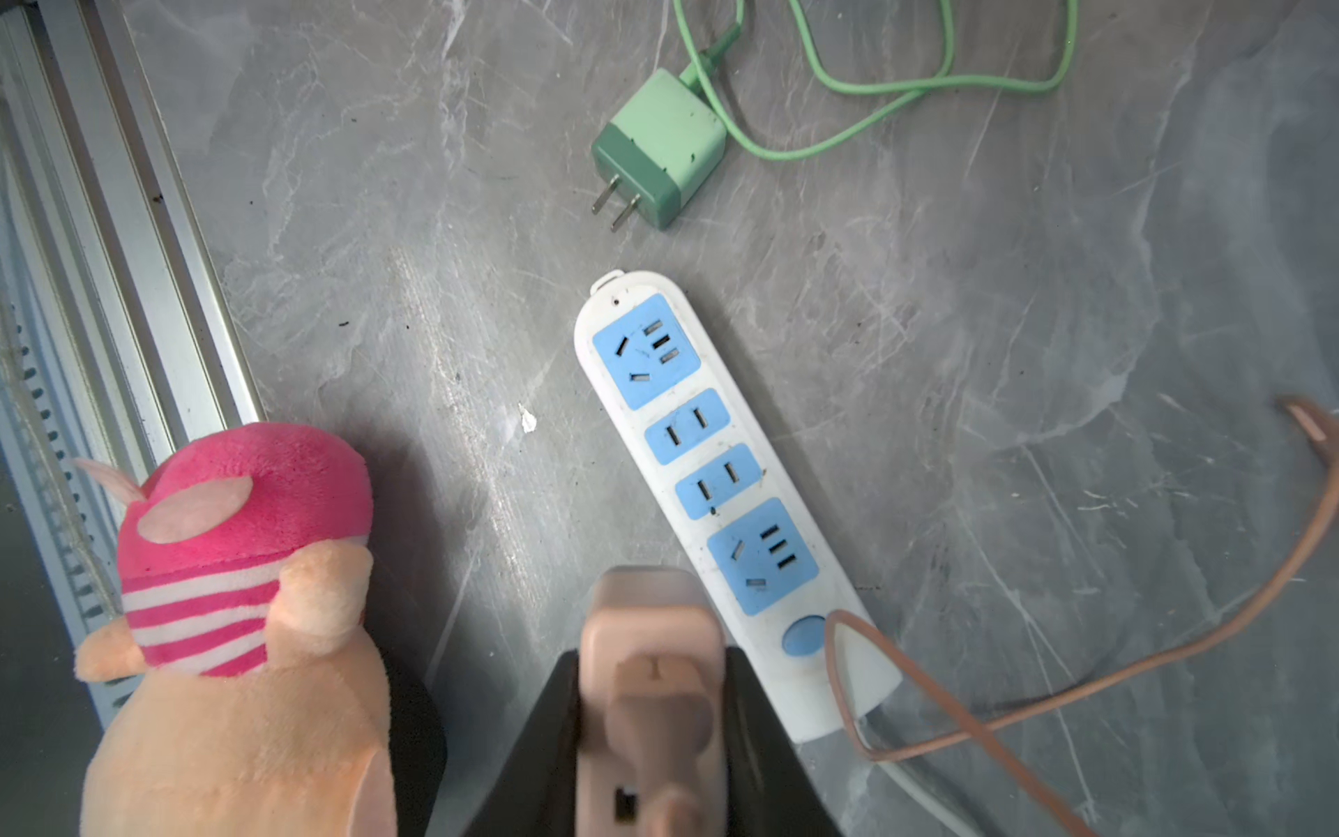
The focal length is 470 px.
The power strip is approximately five centimetres in width.
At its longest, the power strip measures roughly seventeen centimetres.
